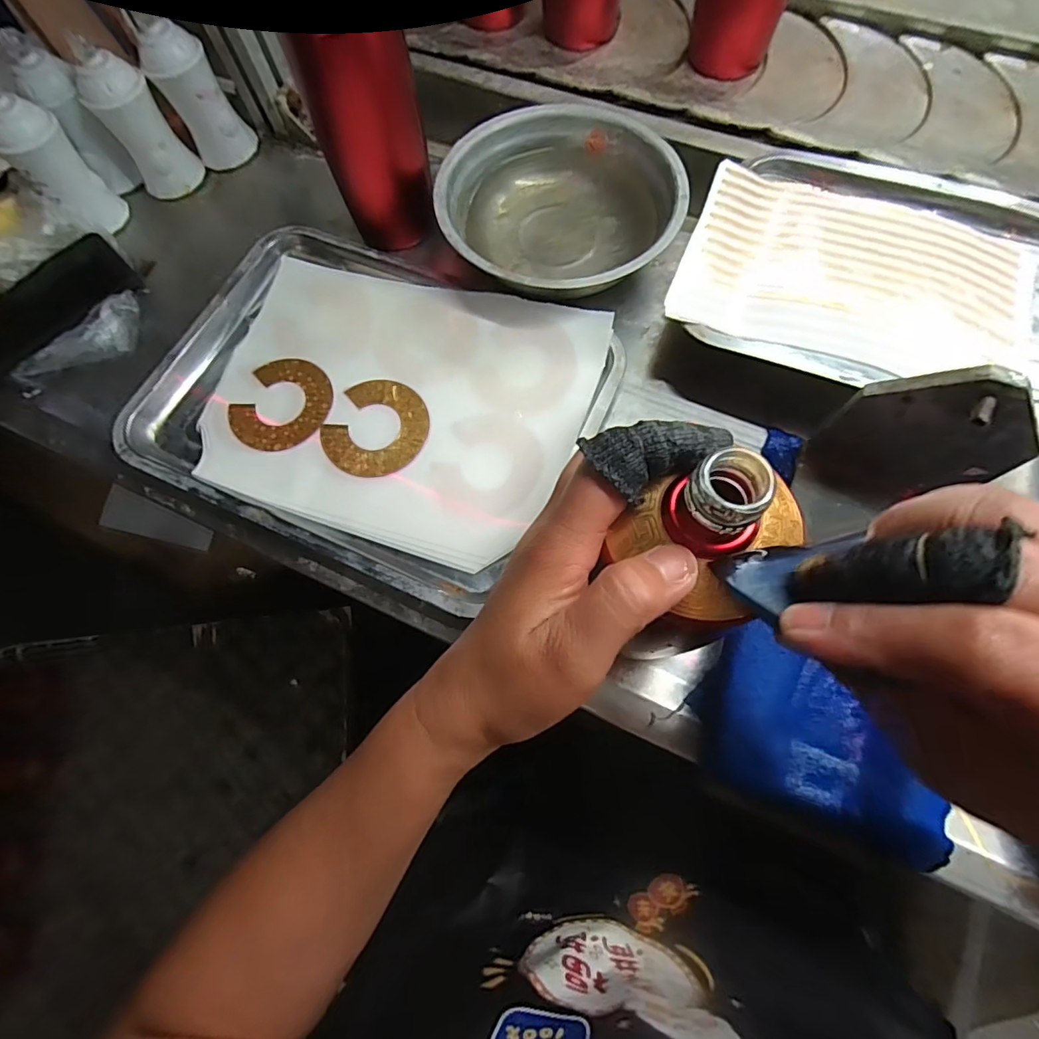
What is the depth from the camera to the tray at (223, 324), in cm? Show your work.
Edges: (129, 400), (500, 571)
True size across the line of sight ≈ 32.2 cm
Size in pixels = √((500 - 129)² + (571 - 400)²) = 409 px
Focal length ≈ 510 px
Distance = focal length × true size / size in pixels = 510 × 32.2 / 409 = 40.2 cm
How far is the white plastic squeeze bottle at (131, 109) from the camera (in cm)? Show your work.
Edges: (74, 37), (189, 195)
True size across the line of sight ≈ 17.7 cm
Size in pixels = √((189 - 74)² + (195 - 37)²) = 195 px
Distance = focal length × true size / size in pixels = 510 × 17.7 / 195 = 46.3 cm
